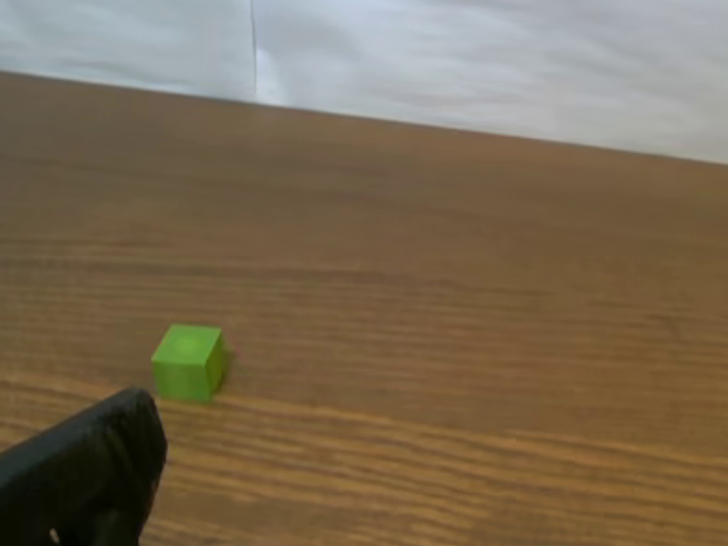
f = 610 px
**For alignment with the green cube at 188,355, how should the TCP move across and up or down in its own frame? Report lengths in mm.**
137 mm to the left / 120 mm down

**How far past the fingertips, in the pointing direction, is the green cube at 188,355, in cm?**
16.3 cm

